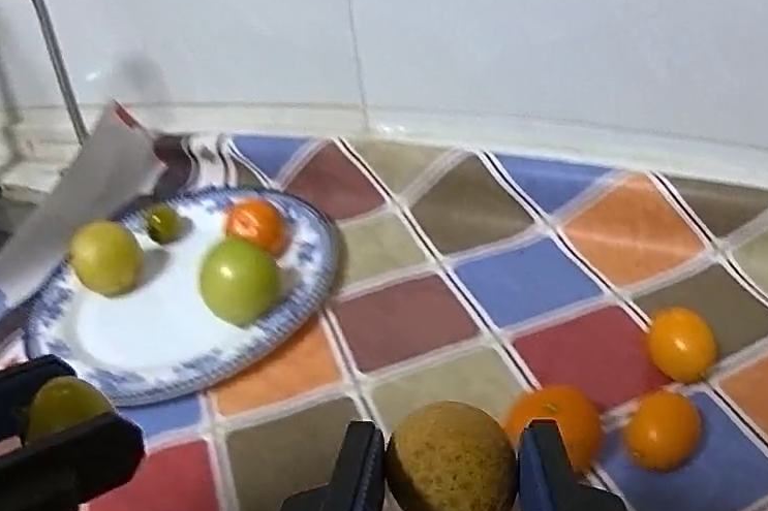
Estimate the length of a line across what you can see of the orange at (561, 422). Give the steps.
True span ~ 3.9 cm
Opposite edges: (515, 402), (602, 441)
Apparent span = sqrt((602 - 515)**2 + (441 - 402)**2) = 95 px
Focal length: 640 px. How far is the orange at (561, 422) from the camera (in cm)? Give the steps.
Depth = focal length * true span / apparent span = 640 * 3.9 / 95 = 26.3 cm
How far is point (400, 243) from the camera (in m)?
0.412
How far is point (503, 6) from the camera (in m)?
0.372
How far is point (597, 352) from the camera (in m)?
0.318
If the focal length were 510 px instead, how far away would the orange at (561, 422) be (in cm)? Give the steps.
Depth = focal length * true span / apparent span = 510 * 3.9 / 95 = 20.9 cm
